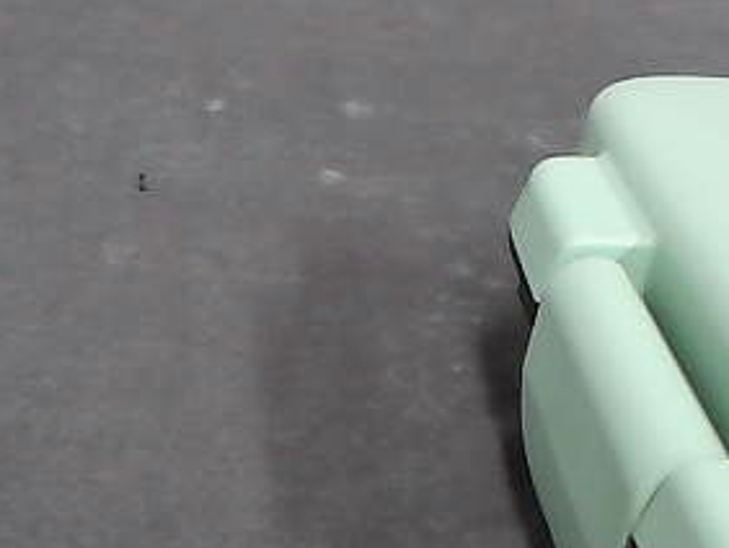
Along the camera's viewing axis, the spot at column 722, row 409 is 23.3 cm out.
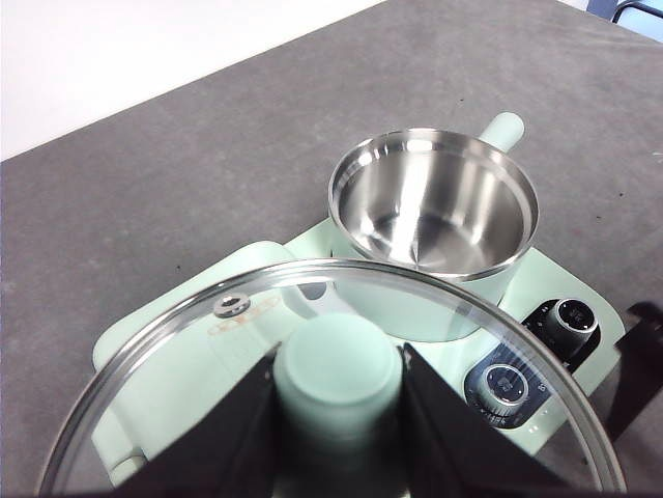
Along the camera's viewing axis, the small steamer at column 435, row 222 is 43.4 cm out.
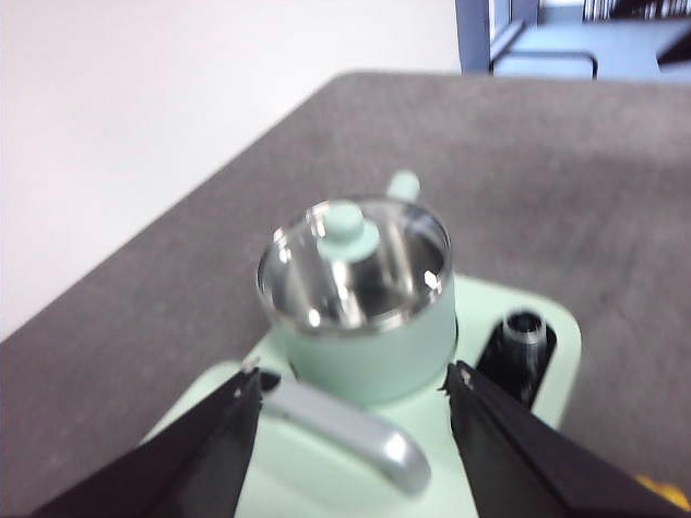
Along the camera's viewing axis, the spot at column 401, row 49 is 133.8 cm out.
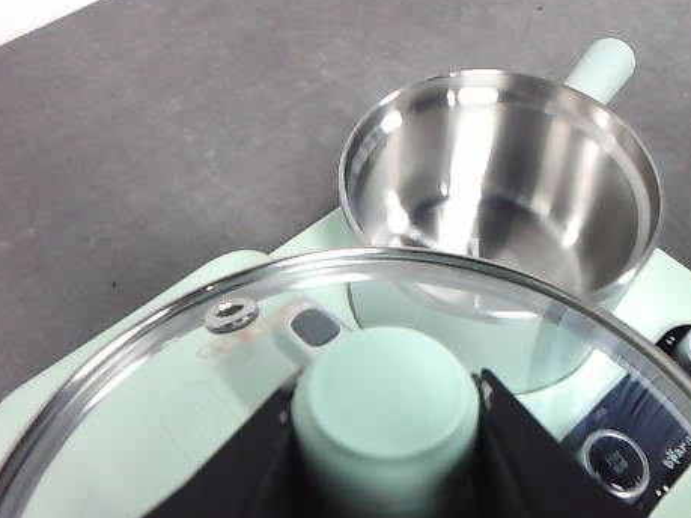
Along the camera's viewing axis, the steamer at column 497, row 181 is 40.3 cm out.
